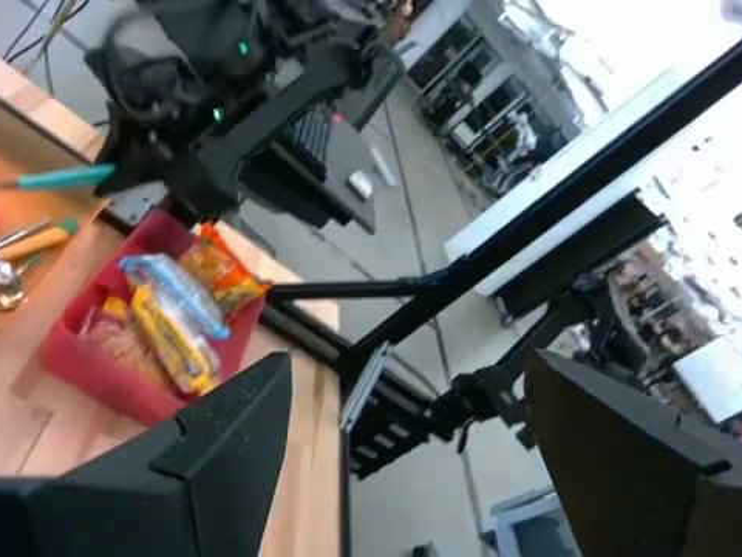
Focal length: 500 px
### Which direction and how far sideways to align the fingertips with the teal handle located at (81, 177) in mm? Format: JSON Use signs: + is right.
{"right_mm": -268}

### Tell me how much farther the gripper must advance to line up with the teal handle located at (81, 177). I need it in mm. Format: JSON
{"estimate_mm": 356}

